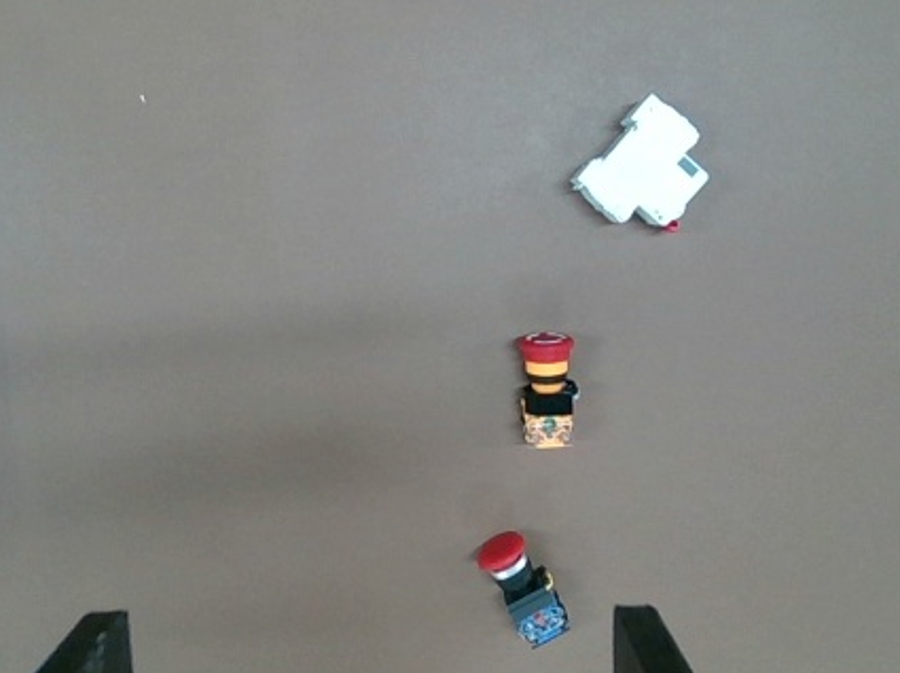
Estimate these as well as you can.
How wide does the hand have to open to take the white plastic block?
a: 3.1 inches
b: 1.7 inches
a
What depth would a depth sensor at the camera report for the white plastic block?
a: 5.7 inches
b: 11.0 inches
c: 21.3 inches
c
